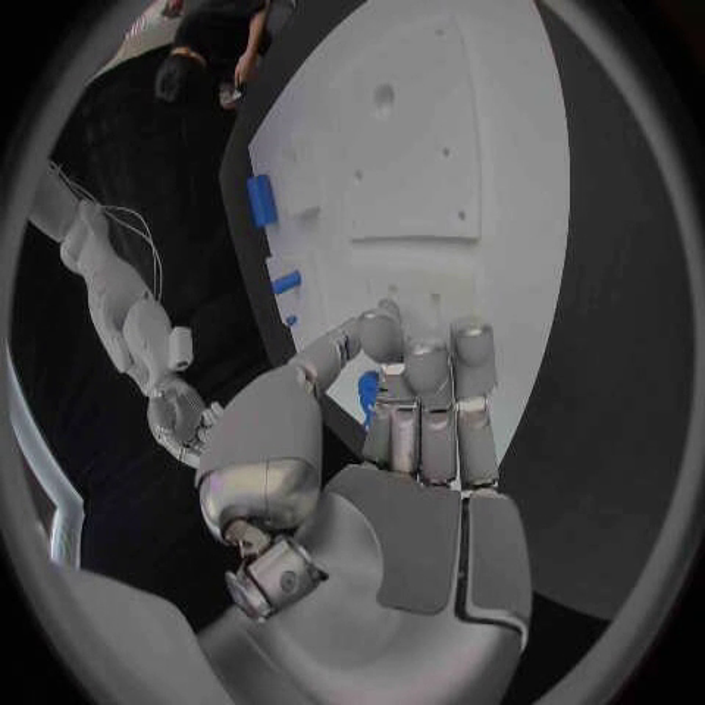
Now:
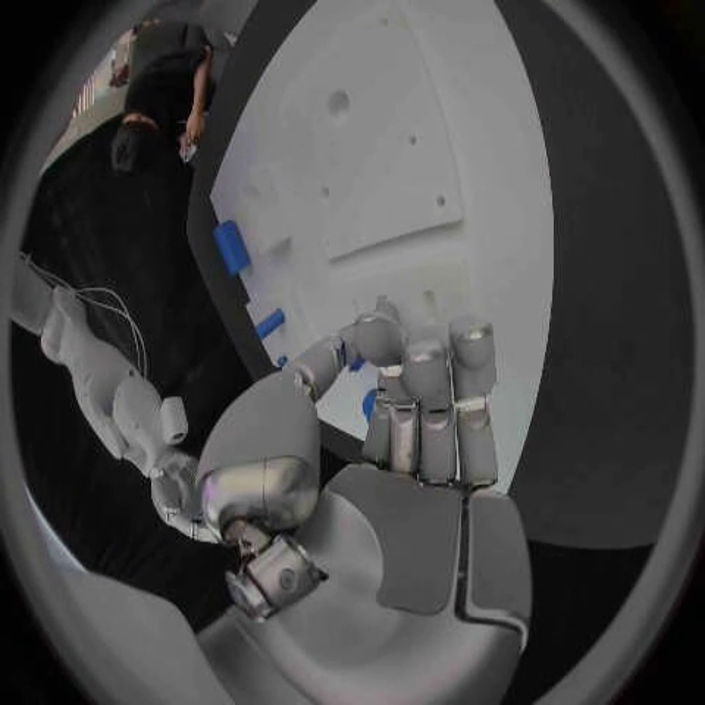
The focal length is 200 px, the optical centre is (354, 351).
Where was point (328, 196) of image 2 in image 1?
[360, 180]
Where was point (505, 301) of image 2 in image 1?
[505, 326]
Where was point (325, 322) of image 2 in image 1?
[338, 295]
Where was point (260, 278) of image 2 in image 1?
[284, 237]
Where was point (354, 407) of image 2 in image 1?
[355, 386]
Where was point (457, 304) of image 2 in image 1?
[459, 314]
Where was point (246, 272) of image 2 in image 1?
[271, 228]
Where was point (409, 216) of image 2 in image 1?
[430, 221]
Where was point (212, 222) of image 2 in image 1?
[246, 172]
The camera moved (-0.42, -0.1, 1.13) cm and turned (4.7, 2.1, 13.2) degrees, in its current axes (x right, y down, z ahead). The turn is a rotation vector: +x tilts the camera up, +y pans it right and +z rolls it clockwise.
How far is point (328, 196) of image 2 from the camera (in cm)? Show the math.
Same point in image 1: (360, 180)
Lens distortion: too large to triangulate
Estimated depth ≈ 13.1 cm
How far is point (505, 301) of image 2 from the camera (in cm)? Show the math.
Same point in image 1: (505, 326)
Lens distortion: too large to triangulate
Estimated depth ≈ 10.0 cm
